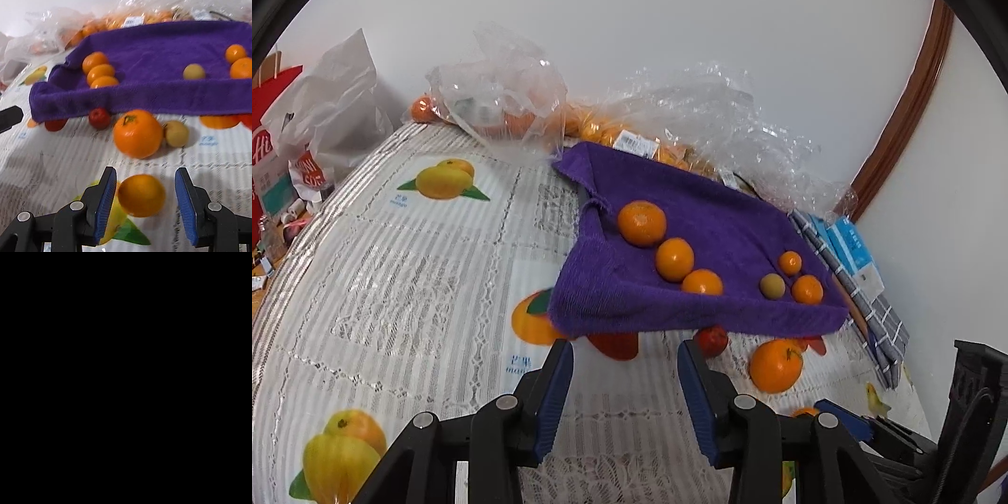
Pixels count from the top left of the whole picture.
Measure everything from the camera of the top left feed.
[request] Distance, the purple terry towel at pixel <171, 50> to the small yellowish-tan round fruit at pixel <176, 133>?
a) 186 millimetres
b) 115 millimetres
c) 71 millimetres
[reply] a
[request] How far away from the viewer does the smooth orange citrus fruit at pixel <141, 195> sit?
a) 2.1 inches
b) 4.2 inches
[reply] b
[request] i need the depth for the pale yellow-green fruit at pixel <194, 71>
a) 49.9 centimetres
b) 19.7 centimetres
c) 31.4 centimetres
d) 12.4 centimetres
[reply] b
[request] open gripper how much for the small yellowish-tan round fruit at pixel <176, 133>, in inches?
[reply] 0.9 inches.
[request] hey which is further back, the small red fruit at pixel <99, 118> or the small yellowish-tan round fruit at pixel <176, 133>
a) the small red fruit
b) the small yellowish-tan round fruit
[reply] a
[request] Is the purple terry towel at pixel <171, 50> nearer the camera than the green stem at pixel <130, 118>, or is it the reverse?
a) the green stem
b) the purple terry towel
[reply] a
